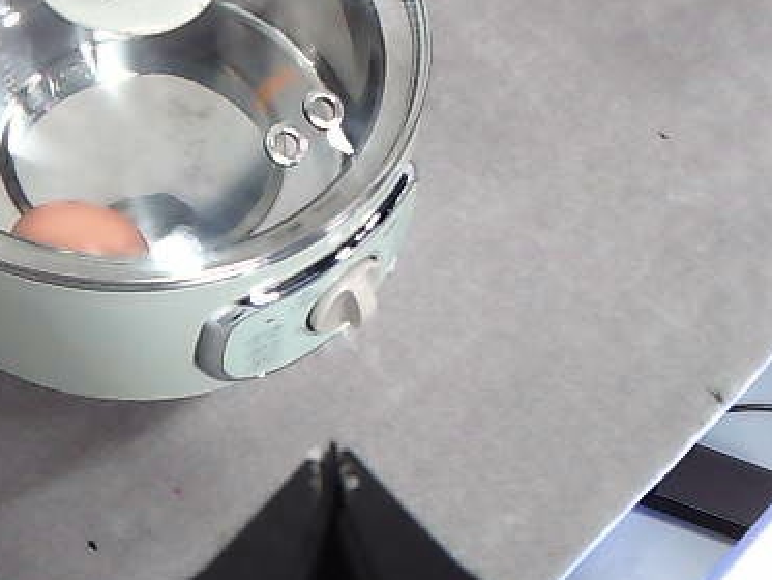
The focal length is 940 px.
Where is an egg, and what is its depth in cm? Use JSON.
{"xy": [71, 224], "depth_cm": 38.9}
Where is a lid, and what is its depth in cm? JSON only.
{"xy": [116, 34], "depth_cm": 33.9}
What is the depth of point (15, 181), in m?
0.455
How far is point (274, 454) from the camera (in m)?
0.450
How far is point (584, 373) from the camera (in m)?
0.490
